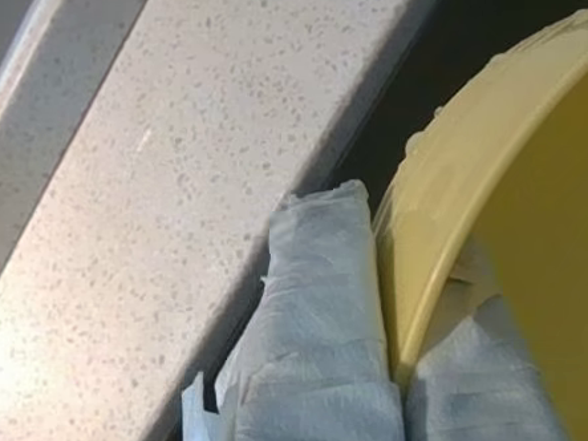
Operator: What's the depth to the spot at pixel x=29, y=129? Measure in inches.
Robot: Approximately 17.1 in.
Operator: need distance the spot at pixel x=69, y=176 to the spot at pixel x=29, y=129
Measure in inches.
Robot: Approximately 1.2 in.
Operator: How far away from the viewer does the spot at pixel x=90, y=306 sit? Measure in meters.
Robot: Approximately 0.394 m.
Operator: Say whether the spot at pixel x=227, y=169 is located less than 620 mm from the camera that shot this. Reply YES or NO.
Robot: YES.
